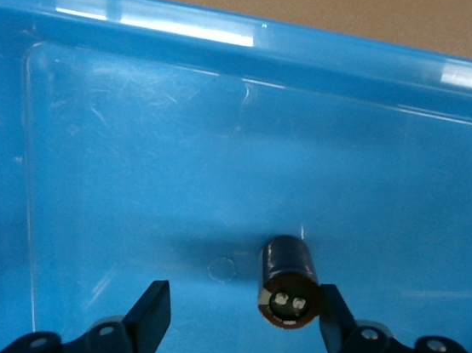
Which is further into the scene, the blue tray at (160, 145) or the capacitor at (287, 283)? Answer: blue tray
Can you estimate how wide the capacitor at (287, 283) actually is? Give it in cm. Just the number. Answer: 2.7
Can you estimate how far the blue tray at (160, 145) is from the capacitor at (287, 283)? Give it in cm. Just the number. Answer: 9.4
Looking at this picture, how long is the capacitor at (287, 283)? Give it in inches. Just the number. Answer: 1.9
